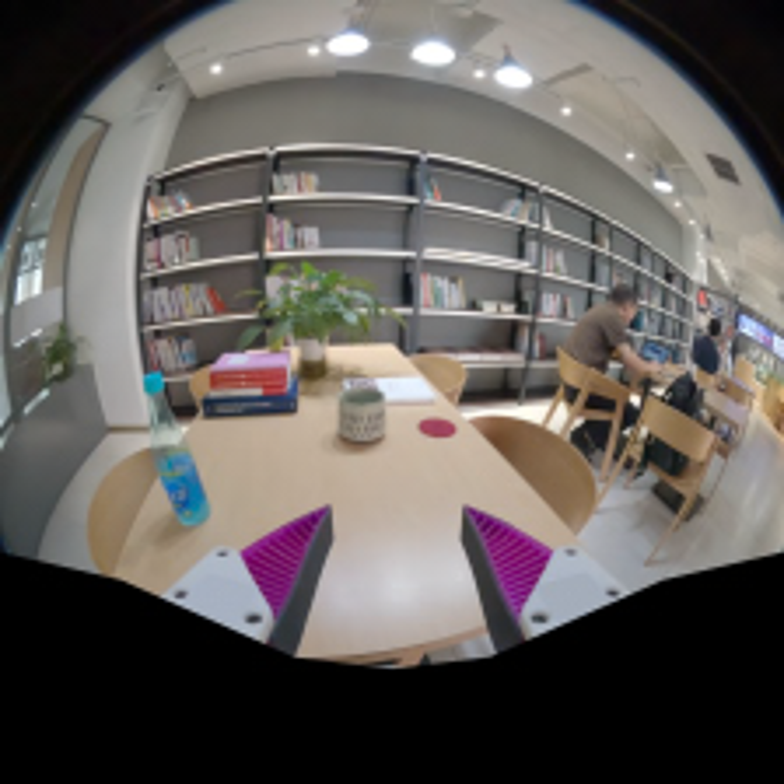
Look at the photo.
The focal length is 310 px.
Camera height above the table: 33.2 cm.
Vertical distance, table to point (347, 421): 5.1 cm.
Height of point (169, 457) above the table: 12.5 cm.
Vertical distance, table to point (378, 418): 5.4 cm.
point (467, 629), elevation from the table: 0.0 cm.
